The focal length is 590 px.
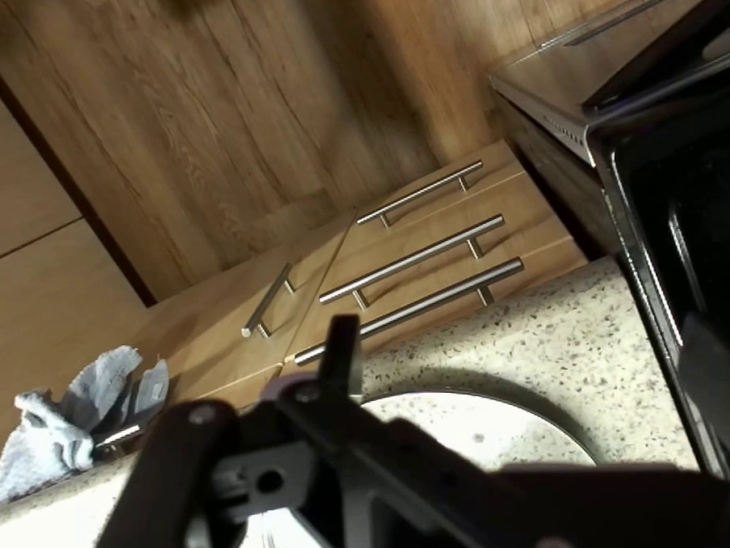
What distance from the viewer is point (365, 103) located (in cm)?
116.3

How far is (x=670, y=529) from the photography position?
0.080 m

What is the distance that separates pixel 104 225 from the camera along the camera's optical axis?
51.41 inches

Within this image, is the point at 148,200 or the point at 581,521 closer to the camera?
the point at 581,521

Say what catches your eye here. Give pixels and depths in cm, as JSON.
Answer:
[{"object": "lid", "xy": [475, 422], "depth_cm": 40.2}]

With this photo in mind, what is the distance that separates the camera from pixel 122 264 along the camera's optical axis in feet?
4.237

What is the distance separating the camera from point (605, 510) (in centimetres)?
8.5

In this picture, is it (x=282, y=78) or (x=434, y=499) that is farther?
(x=282, y=78)

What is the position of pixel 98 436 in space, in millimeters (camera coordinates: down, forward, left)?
(150, 569, 245)

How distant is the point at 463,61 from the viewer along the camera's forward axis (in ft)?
3.627

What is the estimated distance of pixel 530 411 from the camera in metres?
0.381

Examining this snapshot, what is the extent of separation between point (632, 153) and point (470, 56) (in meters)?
0.895

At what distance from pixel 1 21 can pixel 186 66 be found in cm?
35.7

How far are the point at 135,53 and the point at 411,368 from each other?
104.7 centimetres

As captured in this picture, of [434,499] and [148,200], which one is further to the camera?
[148,200]

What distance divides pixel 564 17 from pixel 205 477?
1144 mm

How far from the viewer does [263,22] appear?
1.140 meters

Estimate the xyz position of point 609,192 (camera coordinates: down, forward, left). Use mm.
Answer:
(-43, 307, -130)
